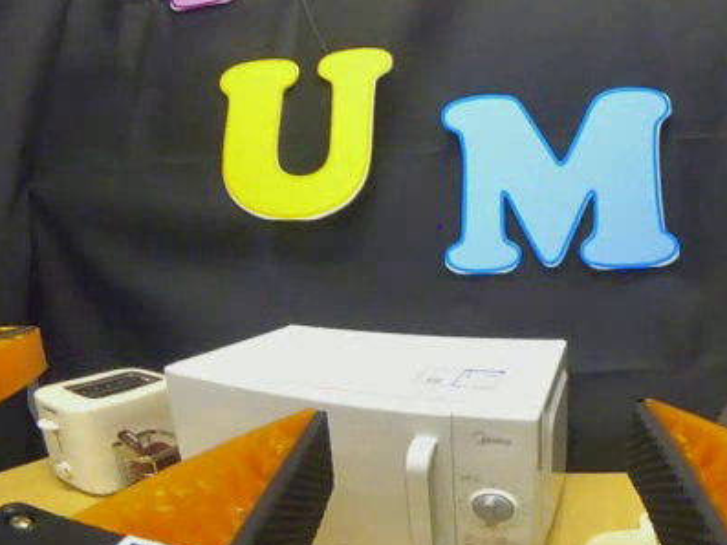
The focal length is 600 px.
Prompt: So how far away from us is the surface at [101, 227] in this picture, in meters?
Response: Estimated at 1.091 m.

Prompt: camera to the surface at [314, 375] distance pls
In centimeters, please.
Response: I'd say 63.8 cm.

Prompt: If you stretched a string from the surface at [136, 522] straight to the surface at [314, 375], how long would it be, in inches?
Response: The distance is about 21.2 in.

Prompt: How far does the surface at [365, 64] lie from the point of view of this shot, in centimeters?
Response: It's 90.2 cm away.

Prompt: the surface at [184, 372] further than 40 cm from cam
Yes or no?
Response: Yes

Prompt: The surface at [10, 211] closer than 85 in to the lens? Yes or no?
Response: Yes

